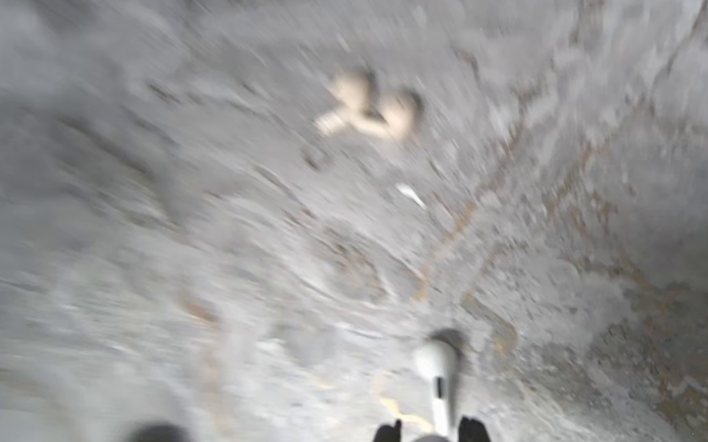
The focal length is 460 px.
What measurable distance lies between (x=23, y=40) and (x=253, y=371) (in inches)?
10.47

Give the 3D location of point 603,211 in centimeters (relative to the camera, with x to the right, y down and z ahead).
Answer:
(9.5, -0.3, 16.2)

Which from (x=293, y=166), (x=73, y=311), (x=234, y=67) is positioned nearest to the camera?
(x=293, y=166)

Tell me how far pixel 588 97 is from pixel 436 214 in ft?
0.250

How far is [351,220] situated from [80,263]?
164 mm

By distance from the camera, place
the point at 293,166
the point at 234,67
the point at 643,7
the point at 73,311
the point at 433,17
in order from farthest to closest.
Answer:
the point at 73,311 > the point at 234,67 > the point at 293,166 > the point at 433,17 > the point at 643,7

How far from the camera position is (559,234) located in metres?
0.169

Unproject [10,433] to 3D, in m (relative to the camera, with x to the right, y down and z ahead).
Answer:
(-0.178, 0.104, 0.287)

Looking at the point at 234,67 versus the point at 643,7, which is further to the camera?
the point at 234,67

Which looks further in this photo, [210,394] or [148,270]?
[148,270]

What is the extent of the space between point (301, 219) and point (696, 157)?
0.166m

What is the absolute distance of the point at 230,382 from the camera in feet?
0.751

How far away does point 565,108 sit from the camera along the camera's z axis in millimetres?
172

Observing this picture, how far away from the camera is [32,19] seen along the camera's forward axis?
1.091 ft

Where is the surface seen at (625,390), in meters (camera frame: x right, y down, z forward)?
(0.096, 0.056, 0.153)

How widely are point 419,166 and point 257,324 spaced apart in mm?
101

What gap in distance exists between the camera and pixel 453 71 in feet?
0.642

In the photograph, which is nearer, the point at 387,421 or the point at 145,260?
the point at 387,421

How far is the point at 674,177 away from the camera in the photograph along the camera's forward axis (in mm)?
152

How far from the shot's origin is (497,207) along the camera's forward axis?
0.181 metres

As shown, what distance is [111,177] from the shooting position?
280 mm

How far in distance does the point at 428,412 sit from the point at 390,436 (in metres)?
0.104

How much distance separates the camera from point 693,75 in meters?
0.152
